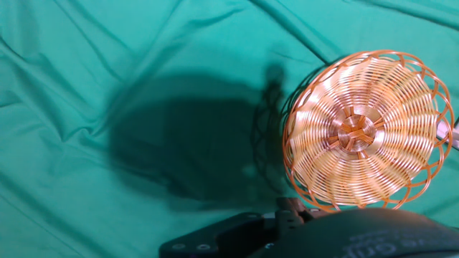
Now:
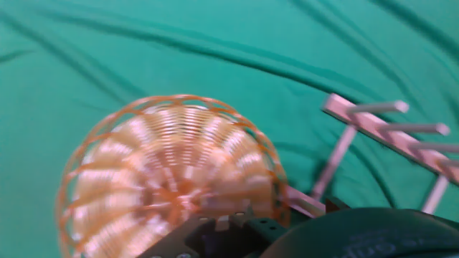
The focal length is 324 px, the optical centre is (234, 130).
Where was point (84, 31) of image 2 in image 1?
out of view
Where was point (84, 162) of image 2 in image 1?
[298, 105]
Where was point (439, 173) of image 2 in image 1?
out of view
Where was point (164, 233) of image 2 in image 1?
[342, 157]
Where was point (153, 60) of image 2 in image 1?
[344, 15]
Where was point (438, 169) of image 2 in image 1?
out of view
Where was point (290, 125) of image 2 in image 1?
[446, 69]
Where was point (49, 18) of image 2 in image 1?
out of view
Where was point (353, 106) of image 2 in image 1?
out of view
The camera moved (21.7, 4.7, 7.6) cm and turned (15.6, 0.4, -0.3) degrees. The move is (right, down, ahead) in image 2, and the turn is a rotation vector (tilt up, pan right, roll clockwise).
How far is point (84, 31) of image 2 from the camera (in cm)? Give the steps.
Match in image 1: out of view, so can't triangulate
Estimated depth ≈ 33.3 cm
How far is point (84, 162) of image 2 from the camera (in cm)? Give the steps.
Match in image 1: (298, 105)
Lens distortion: small
With the camera's turn undone = (298, 105) rotated by (-15.6, -0.4, 0.3) degrees = (297, 194)
Shift in x = 297 − 84 = 213 px
Pixels from centre = 297 − 234 = 63 px
Depth = (focal length × move right − pixels from centre × move ahead) / shift = (324 × 21.7 − 63 × 7.6) / 213 = (7030.8 − 478.8) / 213 = 6552 / 213 = 30.8 cm
